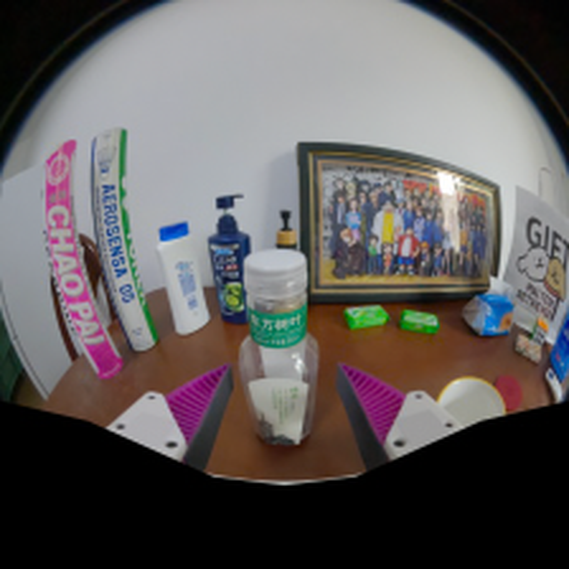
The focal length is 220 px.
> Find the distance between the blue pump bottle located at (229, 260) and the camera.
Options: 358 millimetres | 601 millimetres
358 millimetres
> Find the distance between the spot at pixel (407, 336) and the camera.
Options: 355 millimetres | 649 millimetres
355 millimetres
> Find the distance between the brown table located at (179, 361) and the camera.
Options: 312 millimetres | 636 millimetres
312 millimetres
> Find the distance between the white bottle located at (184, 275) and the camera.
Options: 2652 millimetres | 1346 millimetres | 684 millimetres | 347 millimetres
347 millimetres
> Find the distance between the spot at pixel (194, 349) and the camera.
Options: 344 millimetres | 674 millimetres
344 millimetres
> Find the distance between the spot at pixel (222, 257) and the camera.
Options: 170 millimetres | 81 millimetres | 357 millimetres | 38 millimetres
357 millimetres
